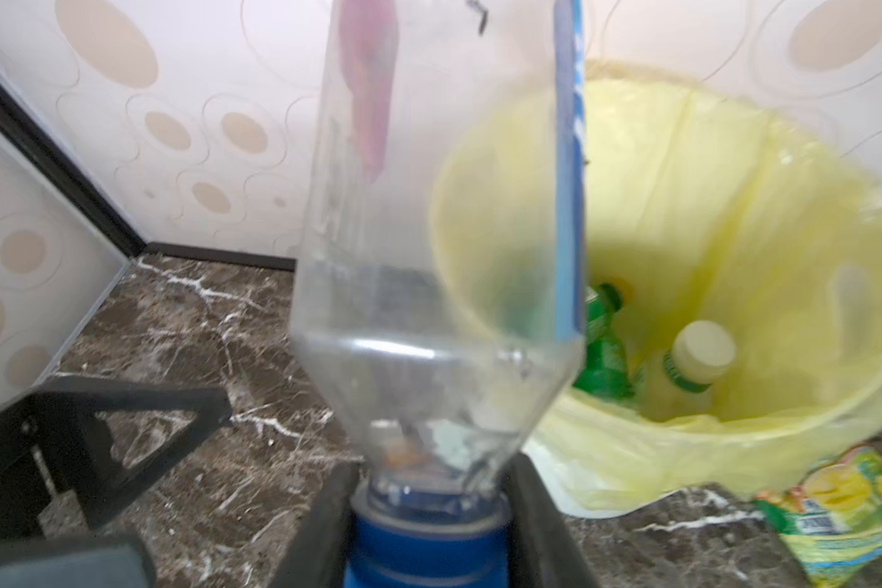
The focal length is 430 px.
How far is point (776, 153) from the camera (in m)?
0.297
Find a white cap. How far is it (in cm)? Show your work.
Location: (705, 349)
Edges: (679, 369), (728, 333)
Size in pixels = sqrt((728 - 679)^2 + (369 - 333)^2) = 61 px
Physical size ≈ 4.6 cm
Depth = focal length * physical size / size in pixels = 430 * 4.6 / 61 = 32.4 cm
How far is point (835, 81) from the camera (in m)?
0.337
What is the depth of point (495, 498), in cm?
7.4
